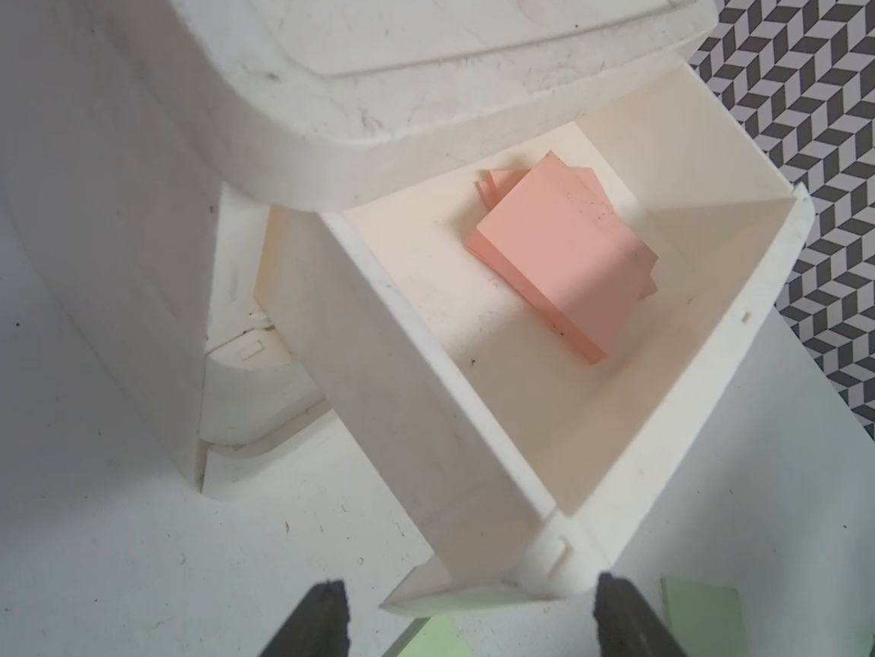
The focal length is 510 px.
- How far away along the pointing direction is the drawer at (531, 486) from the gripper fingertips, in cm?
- 2.1 cm from the fingertips.
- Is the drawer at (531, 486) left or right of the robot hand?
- That's right.
